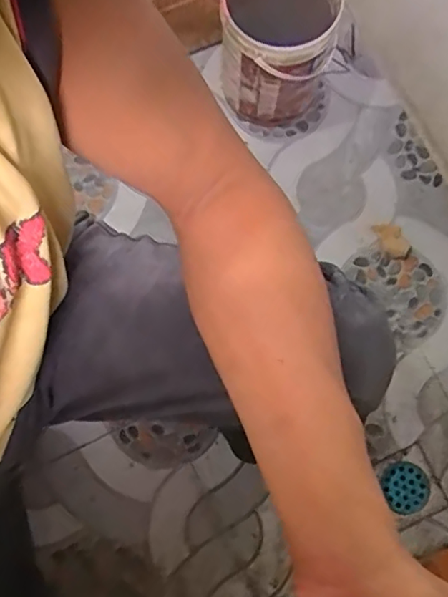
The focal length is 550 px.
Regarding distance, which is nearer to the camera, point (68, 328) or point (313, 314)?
point (313, 314)

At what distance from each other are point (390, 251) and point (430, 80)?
0.293 m

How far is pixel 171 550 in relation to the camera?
787 millimetres

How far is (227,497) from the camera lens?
810mm

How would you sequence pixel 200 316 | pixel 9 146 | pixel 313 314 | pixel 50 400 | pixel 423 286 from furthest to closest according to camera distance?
1. pixel 423 286
2. pixel 50 400
3. pixel 200 316
4. pixel 313 314
5. pixel 9 146

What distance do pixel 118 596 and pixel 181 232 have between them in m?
0.622

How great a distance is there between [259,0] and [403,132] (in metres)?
0.340

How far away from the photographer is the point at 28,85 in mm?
218

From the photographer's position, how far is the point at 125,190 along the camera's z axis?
925 mm

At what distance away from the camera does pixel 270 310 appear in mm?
327

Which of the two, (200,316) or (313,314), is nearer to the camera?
(313,314)

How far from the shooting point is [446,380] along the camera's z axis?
35.53 inches

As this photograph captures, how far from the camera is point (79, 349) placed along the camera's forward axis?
18.37 inches

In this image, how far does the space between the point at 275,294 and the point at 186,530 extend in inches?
22.96

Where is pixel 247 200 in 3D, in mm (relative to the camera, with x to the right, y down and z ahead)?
(15, -61, 347)

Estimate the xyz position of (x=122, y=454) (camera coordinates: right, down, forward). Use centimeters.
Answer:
(-15.2, 23.3, 82.1)

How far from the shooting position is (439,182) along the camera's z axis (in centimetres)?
96.7

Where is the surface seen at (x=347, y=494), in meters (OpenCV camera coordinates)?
(0.063, 0.100, 0.280)

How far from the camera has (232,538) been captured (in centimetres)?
80.0

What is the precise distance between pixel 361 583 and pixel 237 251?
0.191 m

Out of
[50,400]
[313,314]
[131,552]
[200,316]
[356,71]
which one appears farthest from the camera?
[356,71]

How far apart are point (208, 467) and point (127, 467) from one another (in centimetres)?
12.1

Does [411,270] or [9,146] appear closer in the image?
[9,146]
